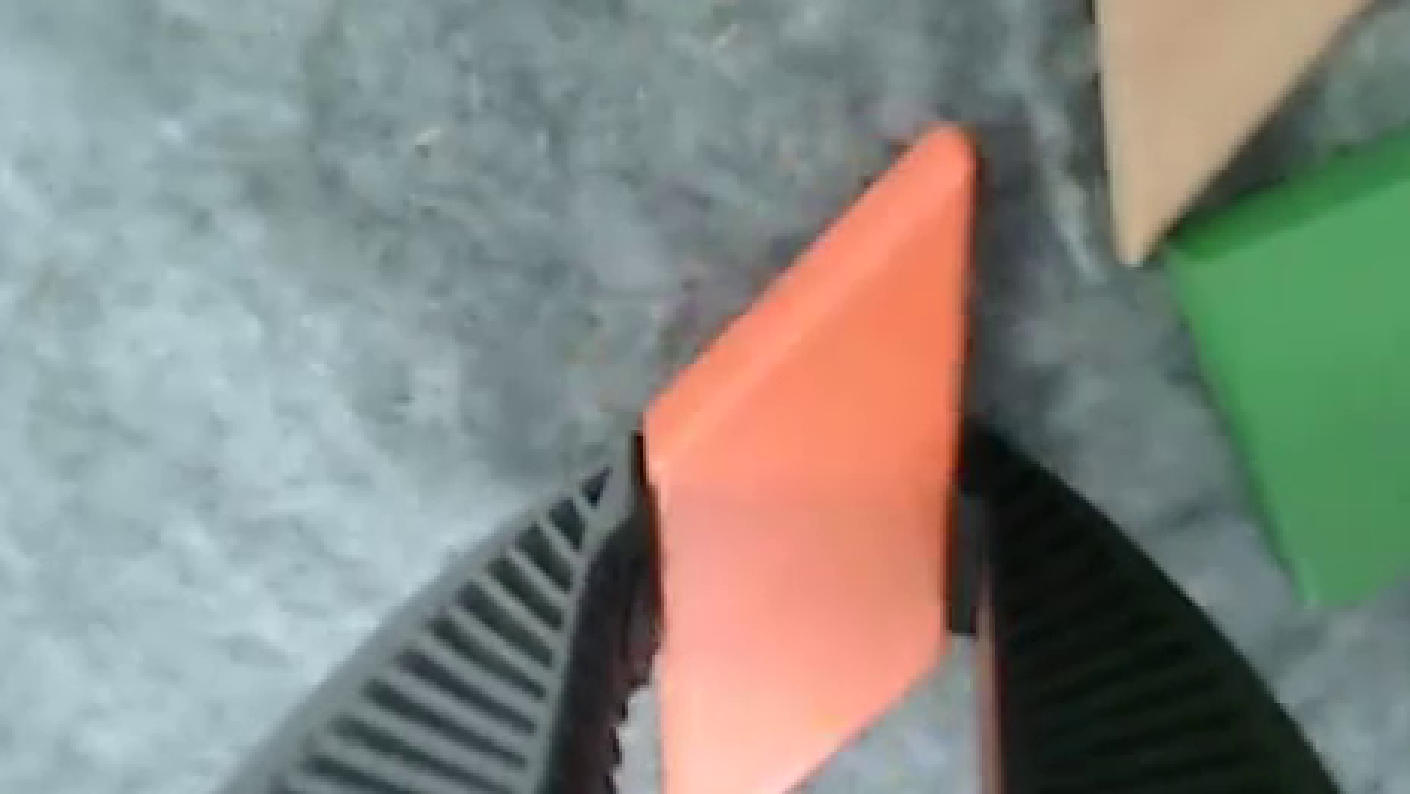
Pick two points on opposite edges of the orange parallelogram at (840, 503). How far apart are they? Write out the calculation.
Actual size: about 2.4 cm
Endpoints: (651, 490), (950, 512)
Apparent size = sqrt((950 - 651)^2 + (512 - 490)^2) = 300 px
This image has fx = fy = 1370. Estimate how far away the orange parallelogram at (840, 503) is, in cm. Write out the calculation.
Distance from the camera = focal length * actual size / apparent size = 1370 * 2.4 / 300 = 11.0 cm
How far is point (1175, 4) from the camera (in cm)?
9.4
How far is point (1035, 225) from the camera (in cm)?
11.1
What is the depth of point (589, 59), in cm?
10.1
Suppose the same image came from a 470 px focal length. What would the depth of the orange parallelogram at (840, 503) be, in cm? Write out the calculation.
Distance from the camera = focal length * actual size / apparent size = 470 * 2.4 / 300 = 3.8 cm
